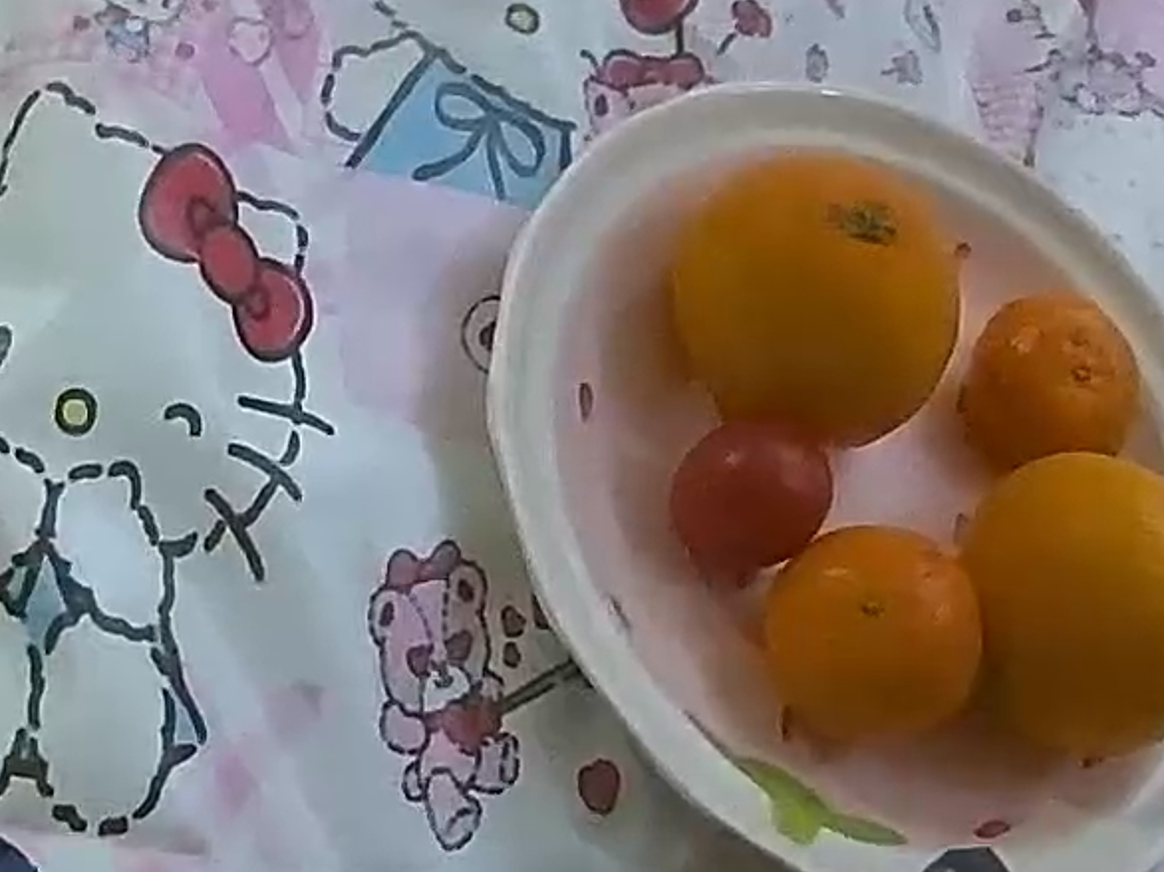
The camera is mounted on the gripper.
Placing ten identical items end to end, which would make the shorter row: ten of the red tomato at x=755, y=487 or the white plate at x=588, y=408?
=> the red tomato
Suppose a gap were cut just big enough for the white plate at x=588, y=408 to drop through. Could the orange at x=811, y=273 be dropped through it?
=> yes
